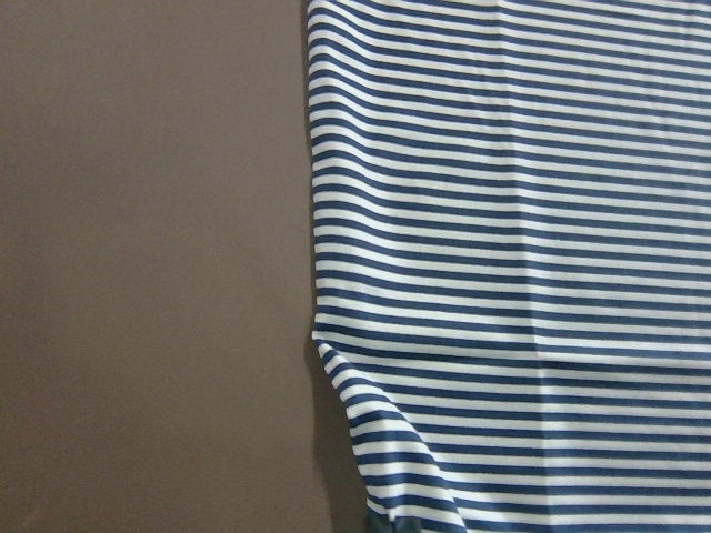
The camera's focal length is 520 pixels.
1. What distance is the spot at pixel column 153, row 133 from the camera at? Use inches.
8
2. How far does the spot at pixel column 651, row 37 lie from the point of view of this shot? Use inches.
9
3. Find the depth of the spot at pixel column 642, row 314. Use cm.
21
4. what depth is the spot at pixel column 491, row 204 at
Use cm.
21
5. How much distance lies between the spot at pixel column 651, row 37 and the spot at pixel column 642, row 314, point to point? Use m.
0.13
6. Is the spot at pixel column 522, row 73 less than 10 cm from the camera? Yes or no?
No.
